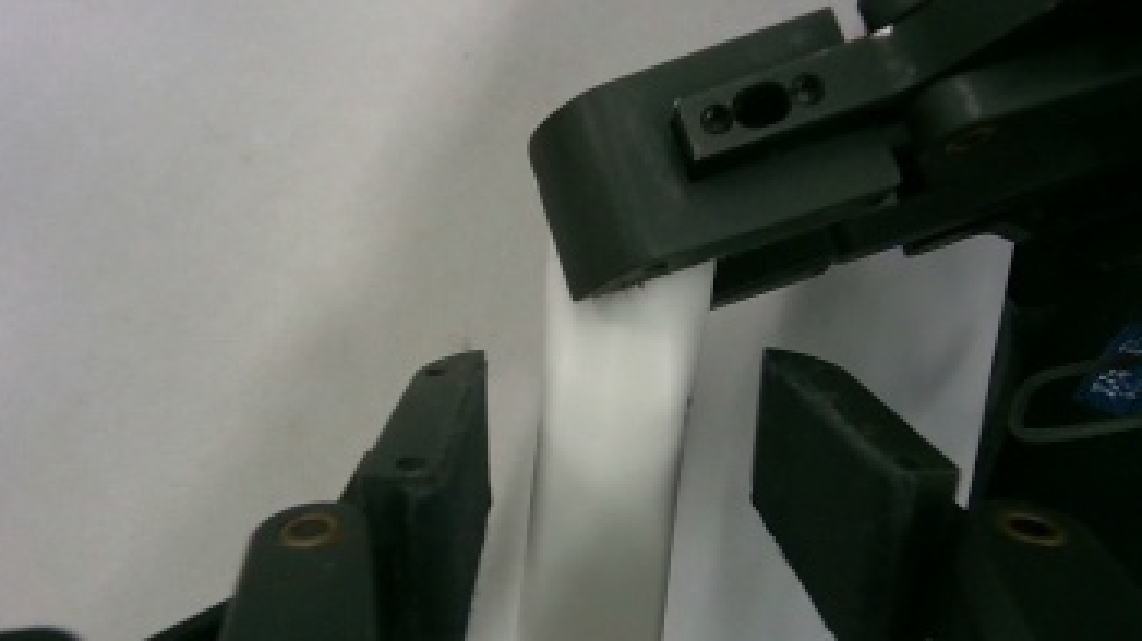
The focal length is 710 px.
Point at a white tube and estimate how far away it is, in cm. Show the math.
Position in the image: (626, 335)
Opposite edges: (535, 500), (672, 511)
Size in pixels = √((672 − 535)² + (511 − 500)²) = 137 px
Actual size ≈ 1.9 cm
Depth = focal length × actual size ÷ size in pixels = 710 × 1.9 ÷ 137 = 9.8 cm
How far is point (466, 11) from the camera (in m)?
0.185
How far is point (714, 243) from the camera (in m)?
0.081
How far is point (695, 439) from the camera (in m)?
0.162
